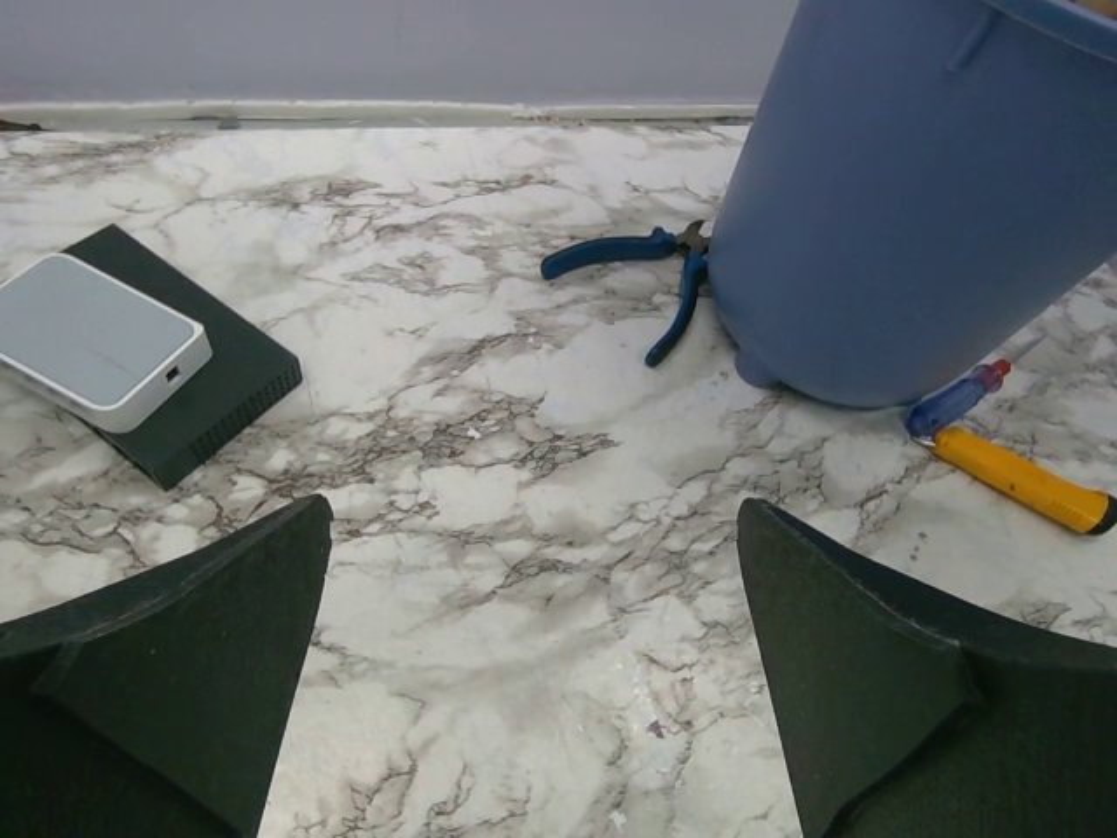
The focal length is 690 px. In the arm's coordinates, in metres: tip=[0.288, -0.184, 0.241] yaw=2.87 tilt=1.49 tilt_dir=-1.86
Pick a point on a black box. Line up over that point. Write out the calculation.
Black box: at (250, 374)
Spot straight below the gripper: (459, 728)
Error right in the picture ≈ -0.135 m
Error up in the picture ≈ 0.177 m
Picture right, in the arm's axes = (cos(yaw), sin(yaw)) = (cos(2.87), sin(2.87)) = (-0.963, 0.268)
Picture up, in the arm's axes = (-sin(yaw), cos(yaw)) = (-0.268, -0.963)
Move = error right × picture right + error up × picture up = -0.135 × (-0.963, 0.268) + 0.177 × (-0.268, -0.963) = (0.083, -0.207) m
Target = tip + move = (0.288, -0.184) + (0.083, -0.207) = (0.371, -0.391) m
Length of the move = √(0.083² + (-0.207)²) = 0.223 m
Lined up to begin with (within 0.02 m)? 0.223 ≥ 0.02, so no
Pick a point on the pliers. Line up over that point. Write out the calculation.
Pliers: at (660, 245)
Spot straight below the gripper: (459, 728)
Error right in the picture ≈ 0.122 m
Error up in the picture ≈ 0.344 m
Picture right, in the arm's axes = (cos(yaw), sin(yaw)) = (cos(2.87), sin(2.87)) = (-0.963, 0.268)
Picture up, in the arm's axes = (-sin(yaw), cos(yaw)) = (-0.268, -0.963)
Move = error right × picture right + error up × picture up = 0.122 × (-0.963, 0.268) + 0.344 × (-0.268, -0.963) = (-0.210, -0.299) m
Target = tip + move = (0.288, -0.184) + (-0.210, -0.299) = (0.078, -0.483) m
Length of the move = √((-0.210)² + (-0.299)²) = 0.365 m
Lined up to begin with (within 0.02 m)? 0.365 ≥ 0.02, so no
